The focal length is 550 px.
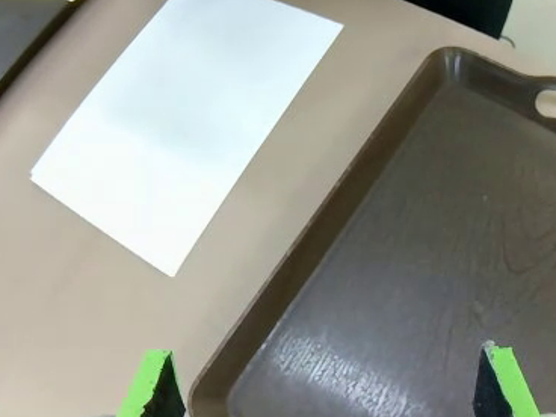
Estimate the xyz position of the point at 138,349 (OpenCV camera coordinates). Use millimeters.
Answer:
(-120, 120, 445)

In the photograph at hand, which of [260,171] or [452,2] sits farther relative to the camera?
[452,2]

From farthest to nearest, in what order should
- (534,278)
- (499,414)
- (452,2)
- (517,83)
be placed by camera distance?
(452,2), (517,83), (534,278), (499,414)

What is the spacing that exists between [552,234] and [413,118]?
0.508 ft

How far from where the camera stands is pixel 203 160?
500 mm

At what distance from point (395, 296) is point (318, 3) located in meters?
0.318

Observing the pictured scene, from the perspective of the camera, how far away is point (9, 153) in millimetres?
564

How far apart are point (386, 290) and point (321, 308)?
52 millimetres

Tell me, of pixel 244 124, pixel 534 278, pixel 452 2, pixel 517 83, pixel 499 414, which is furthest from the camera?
pixel 452 2

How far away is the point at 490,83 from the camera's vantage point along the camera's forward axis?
0.448 m

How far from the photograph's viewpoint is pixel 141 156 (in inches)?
20.39

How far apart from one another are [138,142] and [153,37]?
13.6 cm

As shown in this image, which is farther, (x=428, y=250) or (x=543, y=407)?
(x=428, y=250)

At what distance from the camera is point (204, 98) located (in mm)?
527

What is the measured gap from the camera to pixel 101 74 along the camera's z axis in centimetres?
57.4

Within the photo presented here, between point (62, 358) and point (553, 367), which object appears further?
point (62, 358)

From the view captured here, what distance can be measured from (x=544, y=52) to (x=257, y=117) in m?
1.331

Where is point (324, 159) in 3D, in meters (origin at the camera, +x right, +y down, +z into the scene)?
(0.040, -0.043, 0.472)

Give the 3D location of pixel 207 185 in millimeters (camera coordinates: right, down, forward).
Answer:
(-64, -21, 489)

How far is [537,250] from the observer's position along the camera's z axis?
1.293ft

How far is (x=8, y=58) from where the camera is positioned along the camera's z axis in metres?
0.625

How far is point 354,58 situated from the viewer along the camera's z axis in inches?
19.93

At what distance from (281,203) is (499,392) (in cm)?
36.3
